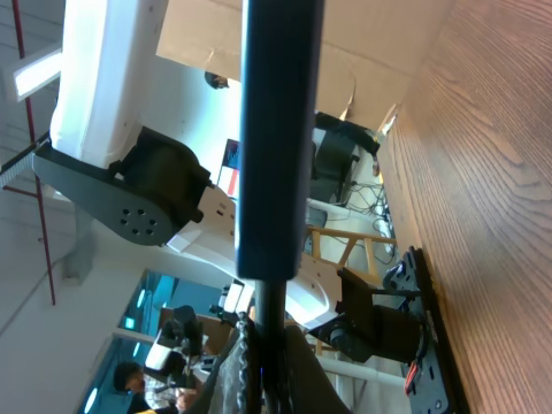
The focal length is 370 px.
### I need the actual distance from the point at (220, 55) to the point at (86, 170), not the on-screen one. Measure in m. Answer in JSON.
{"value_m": 0.597}

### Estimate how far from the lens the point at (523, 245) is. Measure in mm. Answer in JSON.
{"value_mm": 368}

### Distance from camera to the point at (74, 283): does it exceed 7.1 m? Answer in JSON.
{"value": false}

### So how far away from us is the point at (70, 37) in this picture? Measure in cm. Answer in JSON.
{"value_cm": 24.2}

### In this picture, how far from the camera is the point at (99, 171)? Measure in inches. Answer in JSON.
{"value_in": 11.9}

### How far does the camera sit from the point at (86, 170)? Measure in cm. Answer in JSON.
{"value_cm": 29.8}

